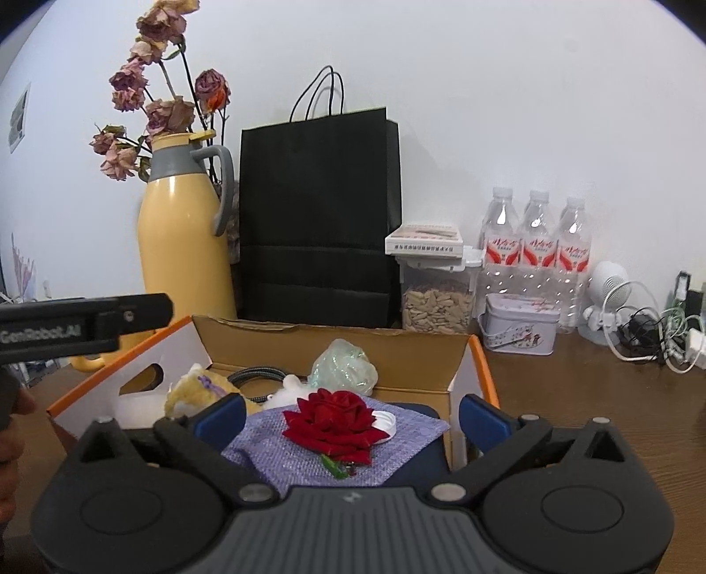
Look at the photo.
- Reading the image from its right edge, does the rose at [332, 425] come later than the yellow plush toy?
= no
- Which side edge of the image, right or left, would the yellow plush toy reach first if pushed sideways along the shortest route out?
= left
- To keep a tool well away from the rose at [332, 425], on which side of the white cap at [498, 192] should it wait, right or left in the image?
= right
